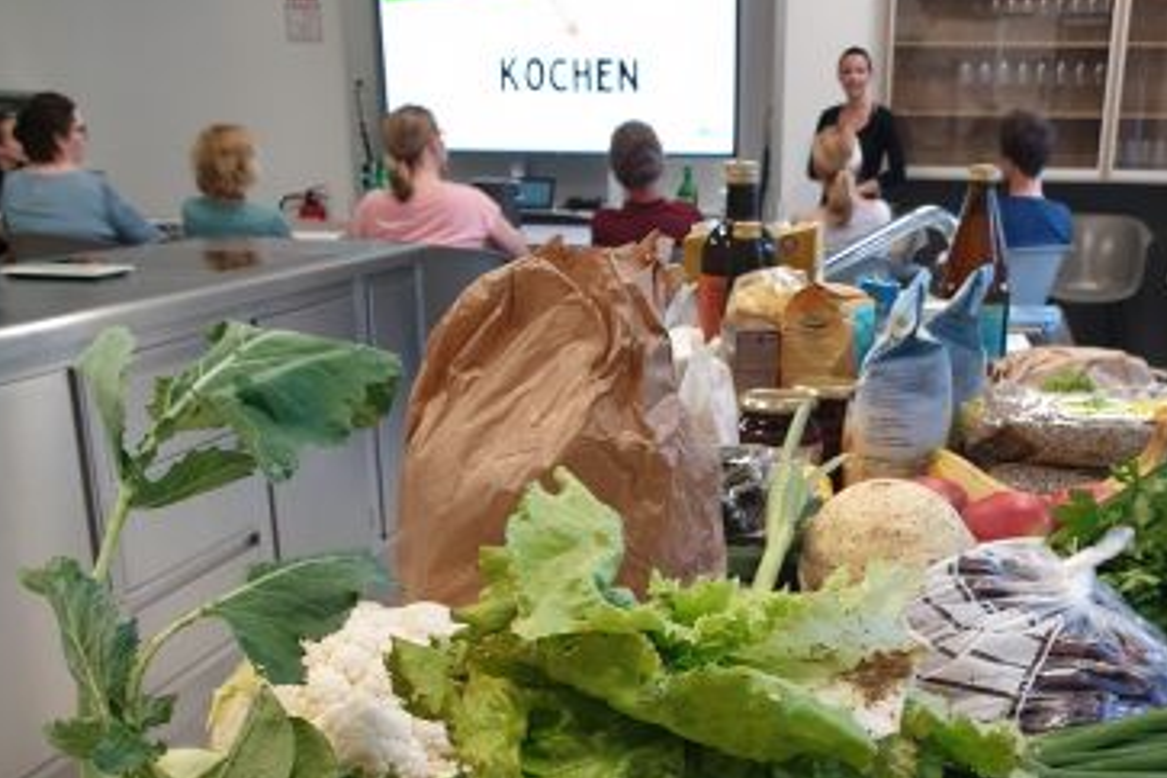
Depth of the plastic-wrapped food package at x=1040, y=638 from the viewer?
1) 95.5 cm
2) 24.1 cm
3) 48.0 cm
1
Depth of the white cauliflower from the viewer?
1) 88.5 cm
2) 184.4 cm
3) 42.5 cm
1
Depth of the point at x=557, y=596 from the viewer?
1) 73.1 cm
2) 124.7 cm
3) 25.2 cm
4) 42.9 cm
1
Depth of the point at x=310, y=393 from the viewer?
1) 125.8 cm
2) 272.9 cm
3) 85.4 cm
4) 185.3 cm
3
